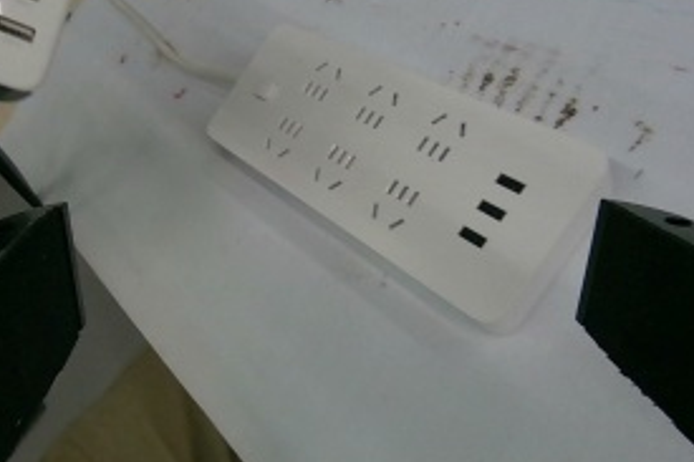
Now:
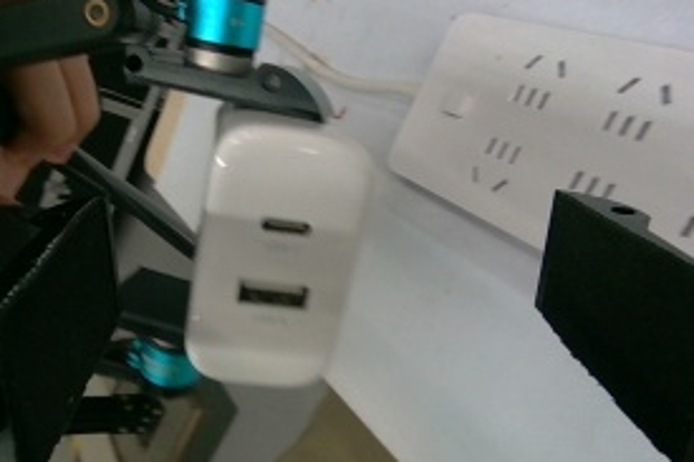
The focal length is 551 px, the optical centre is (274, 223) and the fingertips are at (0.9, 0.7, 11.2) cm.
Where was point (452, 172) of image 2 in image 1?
[253, 141]
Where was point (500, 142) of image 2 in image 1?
[290, 121]
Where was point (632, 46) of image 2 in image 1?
[382, 65]
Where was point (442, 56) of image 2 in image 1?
[261, 53]
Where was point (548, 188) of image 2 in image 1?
[315, 157]
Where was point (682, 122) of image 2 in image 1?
[400, 118]
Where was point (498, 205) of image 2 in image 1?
[280, 168]
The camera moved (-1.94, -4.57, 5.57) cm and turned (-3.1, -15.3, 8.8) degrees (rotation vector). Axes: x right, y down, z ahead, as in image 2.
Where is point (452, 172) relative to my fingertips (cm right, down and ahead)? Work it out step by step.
Match in image 1: (253, 141)
Lens distortion: small
Without the rotation = (253, 141) rotated by (3.1, 15.3, -8.8) degrees = (387, 101)
Disparity in y = 101 - 172 = -71 px
Pixels from centre = 101 - 223 = -122 px
Depth = (focal length * move down - pixels from centre * move ahead) / disparity = (551 * (-4.57) - (-122) * 5.57) / (-71) = (-2518.07 - (-679.54)) / (-71) = -1838.53 / (-71) = 25.9 cm
Right of the camera = (x - centre x) * depth / focal length = (452 - 274) * 25.9 / 551 = 8.4 cm
Down from the camera = (y - centre y) * depth / focal length = (172 - 223) * 25.9 / 551 = -2.4 cm
From the fingertips = (right, down, depth) - fingertips = (8.4, -2.4, 25.9) - (0.9, 0.7, 11.2) = (7.5, -3.1, 14.7) cm
Between the fingers? no
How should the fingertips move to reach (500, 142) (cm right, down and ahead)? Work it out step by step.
Match in image 1: (290, 121)
Lens distortion: small
Without the rotation = (290, 121) rotated by (3.1, 15.3, -8.8) degrees = (423, 72)
Disparity in x = 423 - 500 = -77 px
Pixels from centre = 423 - 274 = 149 px
Depth = (focal length * move right - pixels from centre * move ahead) / disparity = (551 * (-1.94) - 149 * 5.57) / (-77) = (-1068.94 - 829.93) / (-77) = -1898.87 / (-77) = 24.7 cm
Right of the camera = (x - centre x) * depth / focal length = (500 - 274) * 24.7 / 551 = 10.1 cm
Down from the camera = (y - centre y) * depth / focal length = (142 - 223) * 24.7 / 551 = -3.6 cm
From the fingertips = (right, down, depth) - fingertips = (10.1, -3.6, 24.7) - (0.9, 0.7, 11.2) = (9.2, -4.3, 13.5) cm
Between the fingers? no
